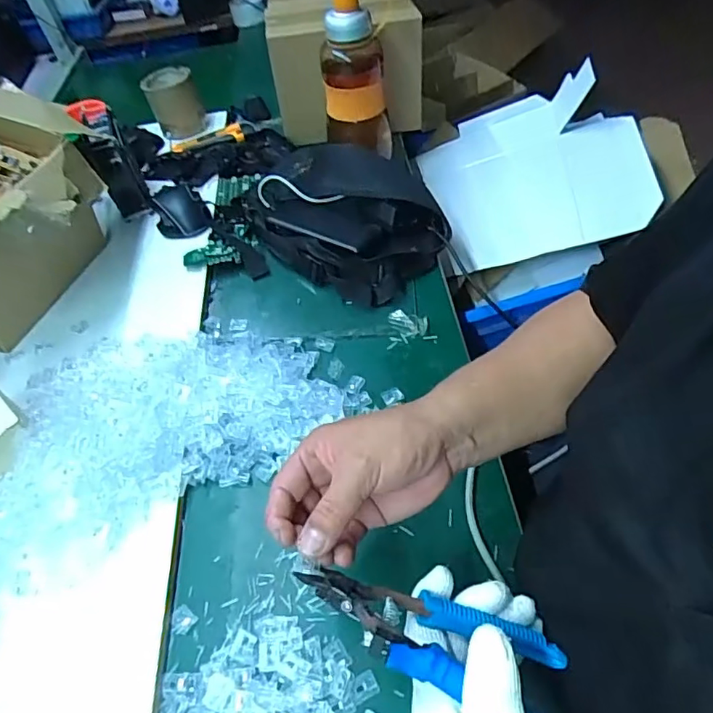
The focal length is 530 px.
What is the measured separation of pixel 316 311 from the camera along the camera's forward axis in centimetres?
63.8

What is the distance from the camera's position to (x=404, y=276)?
64.8cm

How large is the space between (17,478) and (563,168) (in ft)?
2.903

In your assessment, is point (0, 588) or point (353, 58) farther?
point (353, 58)

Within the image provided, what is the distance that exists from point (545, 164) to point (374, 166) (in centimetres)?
35.2

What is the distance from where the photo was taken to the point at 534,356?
42.0 cm

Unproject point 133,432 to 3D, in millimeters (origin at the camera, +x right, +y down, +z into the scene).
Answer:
(-202, 69, 480)

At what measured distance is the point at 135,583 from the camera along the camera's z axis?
0.457 meters

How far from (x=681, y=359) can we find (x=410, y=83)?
747 millimetres

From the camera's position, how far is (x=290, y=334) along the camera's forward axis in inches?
24.00

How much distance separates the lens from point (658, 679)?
9.83 inches

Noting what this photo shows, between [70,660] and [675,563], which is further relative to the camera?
[70,660]

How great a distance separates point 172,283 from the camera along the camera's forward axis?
0.671 metres

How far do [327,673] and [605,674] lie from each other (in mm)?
190

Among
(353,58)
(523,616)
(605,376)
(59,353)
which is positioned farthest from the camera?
(353,58)

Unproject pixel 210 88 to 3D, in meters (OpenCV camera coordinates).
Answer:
(-0.356, -0.657, 1.296)

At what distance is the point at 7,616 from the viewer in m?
0.432

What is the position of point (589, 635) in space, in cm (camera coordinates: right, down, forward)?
(14.0, 16.8, 31.8)

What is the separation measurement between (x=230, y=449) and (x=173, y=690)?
198 millimetres

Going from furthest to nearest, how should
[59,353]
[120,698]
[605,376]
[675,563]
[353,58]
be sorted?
[353,58] > [59,353] > [120,698] > [605,376] > [675,563]

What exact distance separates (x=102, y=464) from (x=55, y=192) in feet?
1.003

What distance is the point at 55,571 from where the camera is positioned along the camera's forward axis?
1.469ft

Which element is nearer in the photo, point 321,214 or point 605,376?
point 605,376
